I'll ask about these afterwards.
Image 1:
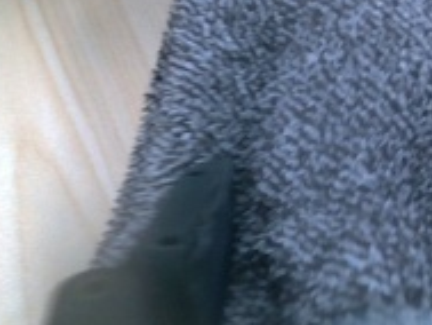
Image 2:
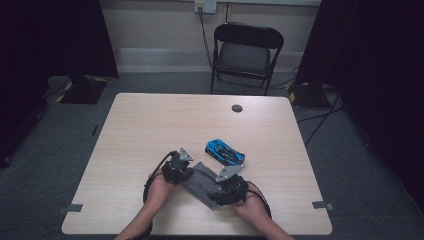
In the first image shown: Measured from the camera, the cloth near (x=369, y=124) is 0.09 metres away.
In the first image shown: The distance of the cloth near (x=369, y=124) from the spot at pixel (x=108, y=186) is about 0.07 metres.
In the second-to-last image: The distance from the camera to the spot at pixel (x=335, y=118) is 0.09 metres.
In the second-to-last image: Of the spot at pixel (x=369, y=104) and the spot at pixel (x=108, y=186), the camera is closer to the spot at pixel (x=369, y=104).
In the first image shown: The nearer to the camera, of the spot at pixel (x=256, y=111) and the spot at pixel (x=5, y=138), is the spot at pixel (x=256, y=111).
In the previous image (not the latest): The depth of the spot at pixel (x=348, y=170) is 0.09 metres.
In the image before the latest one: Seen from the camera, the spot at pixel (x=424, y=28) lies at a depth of 0.09 metres.
